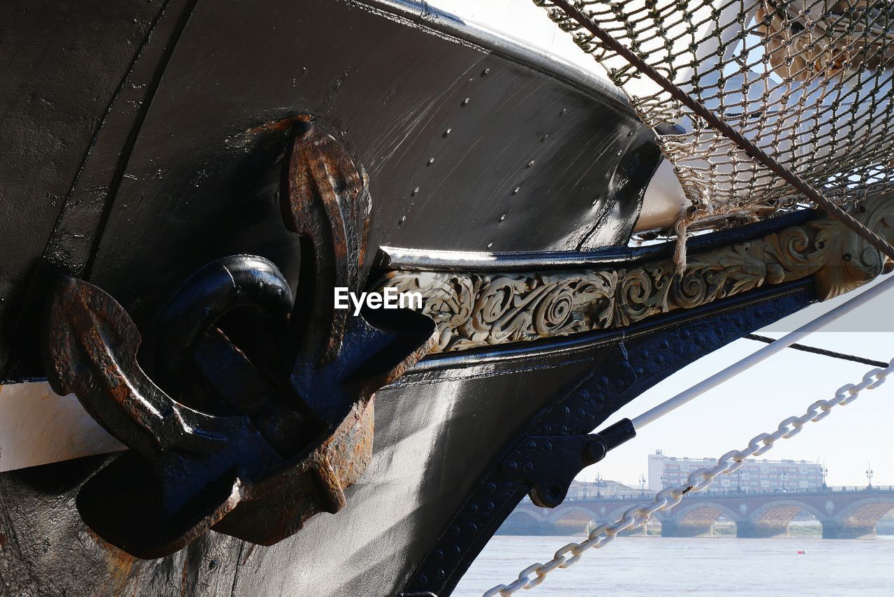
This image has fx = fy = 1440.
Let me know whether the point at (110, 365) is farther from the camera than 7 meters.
no
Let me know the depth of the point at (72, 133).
Close to 4.27 meters.
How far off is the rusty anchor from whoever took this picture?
Close to 4.70 meters.
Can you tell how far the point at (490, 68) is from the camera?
It's 5.22 meters away.
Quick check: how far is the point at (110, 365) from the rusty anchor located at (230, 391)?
Around 0.49 meters.
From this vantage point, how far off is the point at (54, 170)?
Roughly 4.28 meters.
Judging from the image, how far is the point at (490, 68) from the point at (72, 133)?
Straight line: 1.62 meters.
